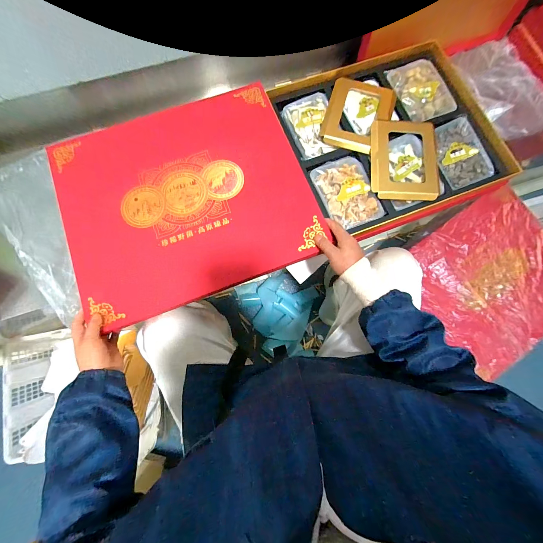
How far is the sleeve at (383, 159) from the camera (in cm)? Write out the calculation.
Edges: (404, 121), (404, 200)
Actual size ≈ 18.8 cm
Size in the image = 200 - 121 = 79 px
Focal length ≈ 250 px
Distance = focal length × actual size / size in the image = 250 × 18.8 / 79 = 59.5 cm
